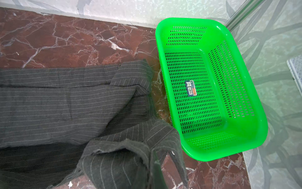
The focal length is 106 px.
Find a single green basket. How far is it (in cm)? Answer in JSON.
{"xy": [255, 104], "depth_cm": 29.4}
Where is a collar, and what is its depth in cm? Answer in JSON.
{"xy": [130, 76], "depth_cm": 31.6}
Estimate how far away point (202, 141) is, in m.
0.298
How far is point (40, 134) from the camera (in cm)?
26.1
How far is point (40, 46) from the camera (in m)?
0.335
